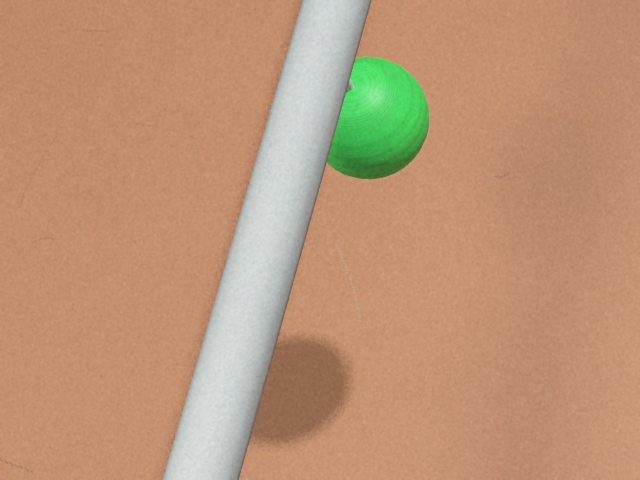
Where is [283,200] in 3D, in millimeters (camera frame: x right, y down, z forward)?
(-11, -12, 749)

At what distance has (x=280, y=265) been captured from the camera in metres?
0.742

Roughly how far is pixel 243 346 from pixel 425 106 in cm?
12.9

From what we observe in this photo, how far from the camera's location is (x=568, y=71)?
0.989 metres

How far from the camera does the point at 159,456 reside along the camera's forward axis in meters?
0.953

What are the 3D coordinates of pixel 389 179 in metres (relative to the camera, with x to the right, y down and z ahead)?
(0.027, -0.024, 0.987)

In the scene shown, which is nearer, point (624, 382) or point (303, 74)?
point (303, 74)

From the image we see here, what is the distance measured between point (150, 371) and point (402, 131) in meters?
0.206

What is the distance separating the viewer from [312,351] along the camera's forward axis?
95.8 cm

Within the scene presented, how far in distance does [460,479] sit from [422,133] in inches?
6.13

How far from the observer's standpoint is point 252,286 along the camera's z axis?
28.98 inches

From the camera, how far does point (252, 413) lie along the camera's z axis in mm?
725

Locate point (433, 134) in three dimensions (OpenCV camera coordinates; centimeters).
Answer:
(4.4, -4.1, 99.1)

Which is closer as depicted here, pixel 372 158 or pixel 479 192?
pixel 372 158

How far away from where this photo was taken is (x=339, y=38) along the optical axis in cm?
77.5

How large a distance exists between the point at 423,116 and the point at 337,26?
5.5 cm

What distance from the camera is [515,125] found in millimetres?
983

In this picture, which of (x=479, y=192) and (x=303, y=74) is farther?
(x=479, y=192)

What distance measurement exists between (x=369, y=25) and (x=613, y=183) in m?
0.131

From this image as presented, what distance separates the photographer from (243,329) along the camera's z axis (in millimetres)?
730

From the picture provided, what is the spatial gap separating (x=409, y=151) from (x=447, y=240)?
154mm
